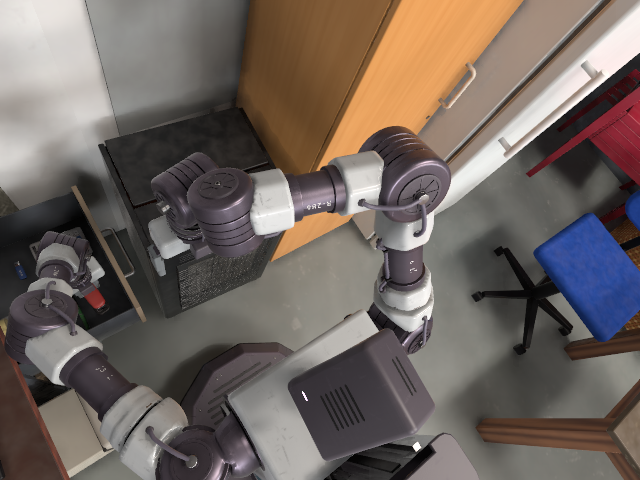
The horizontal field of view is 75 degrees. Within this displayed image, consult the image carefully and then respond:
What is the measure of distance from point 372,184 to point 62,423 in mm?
1113

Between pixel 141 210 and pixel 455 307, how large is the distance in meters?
1.558

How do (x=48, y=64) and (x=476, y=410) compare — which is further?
(x=476, y=410)

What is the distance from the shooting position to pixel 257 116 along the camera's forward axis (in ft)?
4.373

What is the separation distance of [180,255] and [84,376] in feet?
1.553

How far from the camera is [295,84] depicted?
107.1 centimetres

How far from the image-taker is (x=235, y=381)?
1.429 metres

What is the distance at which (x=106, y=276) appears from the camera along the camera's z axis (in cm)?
128.9

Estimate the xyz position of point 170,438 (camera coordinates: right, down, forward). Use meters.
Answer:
(-0.215, 0.285, 0.602)

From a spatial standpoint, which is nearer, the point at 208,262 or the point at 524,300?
the point at 208,262

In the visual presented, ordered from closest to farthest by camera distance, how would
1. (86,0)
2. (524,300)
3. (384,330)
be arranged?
1. (384,330)
2. (86,0)
3. (524,300)

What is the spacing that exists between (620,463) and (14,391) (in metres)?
1.677

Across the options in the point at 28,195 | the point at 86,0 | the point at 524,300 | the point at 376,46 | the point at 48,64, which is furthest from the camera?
the point at 524,300

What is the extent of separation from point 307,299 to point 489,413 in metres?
0.978

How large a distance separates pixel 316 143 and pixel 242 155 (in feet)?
0.756

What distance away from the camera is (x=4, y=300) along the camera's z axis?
1.191m

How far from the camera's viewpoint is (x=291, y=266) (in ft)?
6.280

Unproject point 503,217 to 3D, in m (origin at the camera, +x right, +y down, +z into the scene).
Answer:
(1.040, -0.128, 2.377)

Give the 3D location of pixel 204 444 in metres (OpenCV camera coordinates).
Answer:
(-0.163, 0.288, 0.591)

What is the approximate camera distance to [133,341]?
1619 millimetres

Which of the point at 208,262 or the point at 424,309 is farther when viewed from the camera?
the point at 208,262

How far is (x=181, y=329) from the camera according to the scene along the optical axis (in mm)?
1683

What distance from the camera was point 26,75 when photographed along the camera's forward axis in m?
0.921
